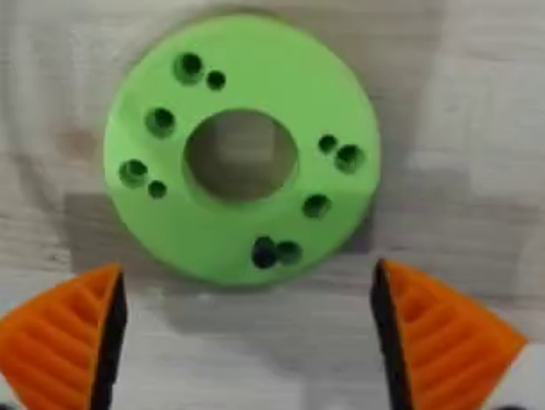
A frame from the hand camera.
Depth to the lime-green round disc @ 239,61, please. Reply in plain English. 19.4 cm.
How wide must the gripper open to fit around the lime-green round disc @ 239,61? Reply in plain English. Looks like 8.8 cm.
